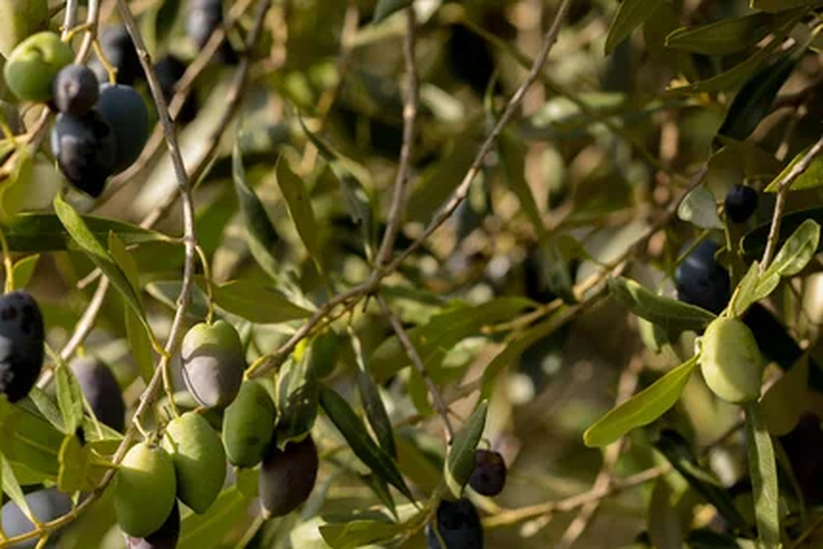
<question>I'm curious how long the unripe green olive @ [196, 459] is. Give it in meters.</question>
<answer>0.021</answer>
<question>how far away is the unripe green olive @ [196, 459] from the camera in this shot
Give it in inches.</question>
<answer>17.0</answer>
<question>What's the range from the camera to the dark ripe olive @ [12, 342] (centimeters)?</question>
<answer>41.3</answer>
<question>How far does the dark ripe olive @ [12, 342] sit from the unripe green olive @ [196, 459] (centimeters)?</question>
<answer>4.9</answer>
